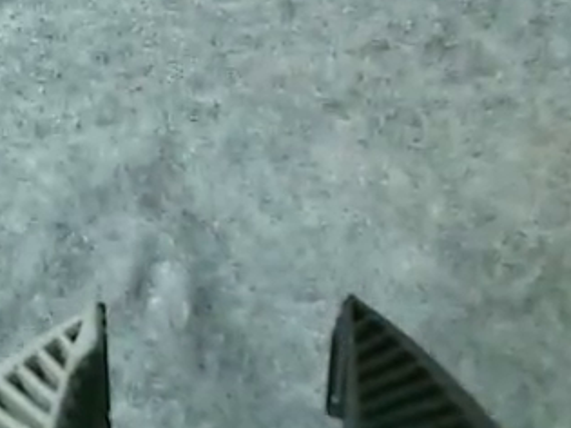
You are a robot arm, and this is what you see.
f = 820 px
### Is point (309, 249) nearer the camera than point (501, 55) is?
Yes

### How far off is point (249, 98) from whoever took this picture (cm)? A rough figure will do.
Depth: 22cm.

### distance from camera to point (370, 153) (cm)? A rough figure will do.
I'd estimate 22cm.

